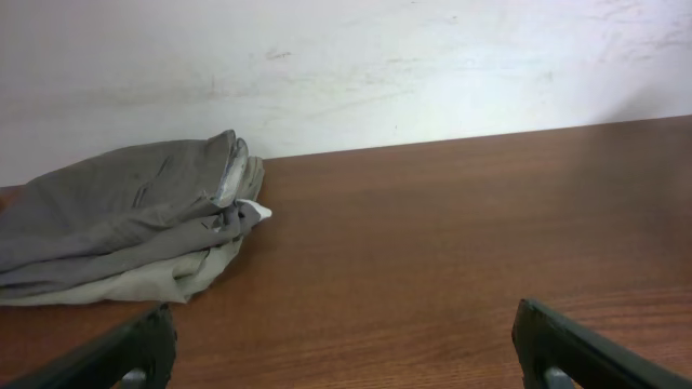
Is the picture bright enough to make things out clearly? Yes, the scene is lit well enough to see clearly, though the corners are a bit darker.
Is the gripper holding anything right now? No, its two fingers are spread apart with nothing between them.
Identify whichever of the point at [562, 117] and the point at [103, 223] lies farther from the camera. the point at [562, 117]
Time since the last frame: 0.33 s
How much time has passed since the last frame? 0.33 seconds have passed since the last frame.
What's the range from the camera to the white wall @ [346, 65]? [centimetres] 56.0 centimeters
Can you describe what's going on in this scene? A bundle of folded grey and paler fabric lies on the left side of a brown wood-grain surface, with a whitish wall behind it. Two dark gripper fingers reach in from the bottom corners, and the rest of the surface looks mostly clear.
